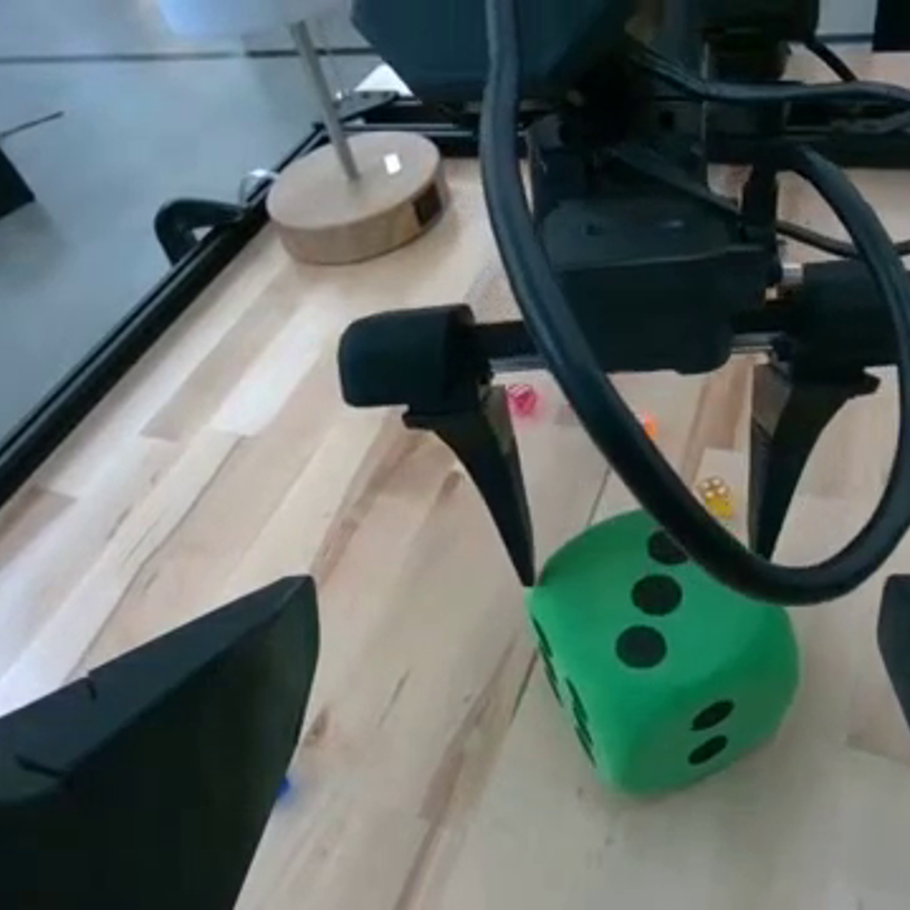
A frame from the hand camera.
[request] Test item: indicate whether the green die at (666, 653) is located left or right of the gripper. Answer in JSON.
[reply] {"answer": "right"}
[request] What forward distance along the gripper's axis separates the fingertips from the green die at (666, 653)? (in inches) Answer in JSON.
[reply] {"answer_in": 5.4}
